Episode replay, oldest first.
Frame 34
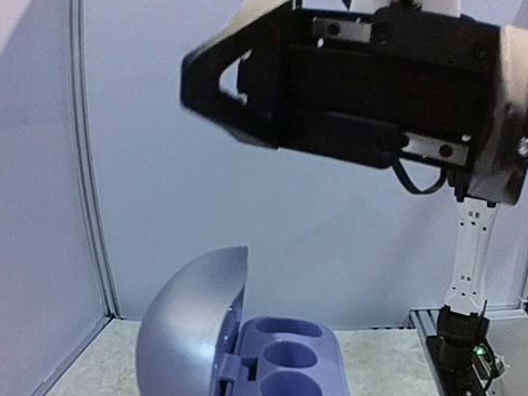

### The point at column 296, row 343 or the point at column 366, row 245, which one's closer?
point at column 296, row 343

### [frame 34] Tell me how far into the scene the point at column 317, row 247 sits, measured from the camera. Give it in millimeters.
811

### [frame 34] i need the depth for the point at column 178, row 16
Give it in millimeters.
738

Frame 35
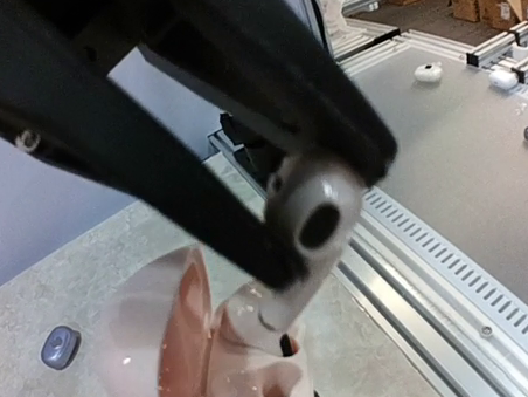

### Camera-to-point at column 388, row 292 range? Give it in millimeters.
402

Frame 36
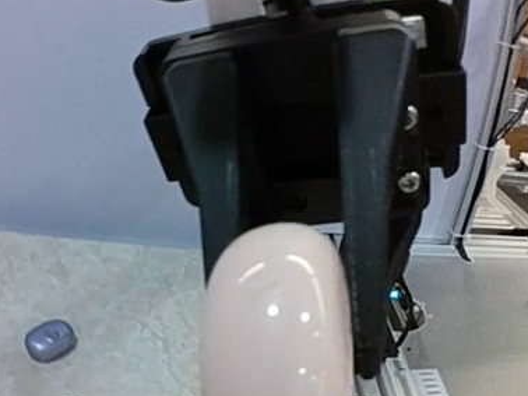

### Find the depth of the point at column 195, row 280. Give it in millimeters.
693

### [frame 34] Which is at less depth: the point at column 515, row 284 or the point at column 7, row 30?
point at column 7, row 30

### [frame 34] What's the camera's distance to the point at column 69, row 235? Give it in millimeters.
789

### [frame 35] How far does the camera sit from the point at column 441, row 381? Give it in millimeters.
312

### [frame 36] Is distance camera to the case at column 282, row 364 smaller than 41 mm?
No.

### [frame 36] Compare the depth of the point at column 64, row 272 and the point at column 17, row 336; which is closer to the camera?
point at column 17, row 336

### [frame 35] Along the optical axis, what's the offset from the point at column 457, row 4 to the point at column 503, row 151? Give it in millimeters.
-2286

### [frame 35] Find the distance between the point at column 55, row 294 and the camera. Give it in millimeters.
581

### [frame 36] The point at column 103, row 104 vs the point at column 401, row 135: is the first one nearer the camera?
No.

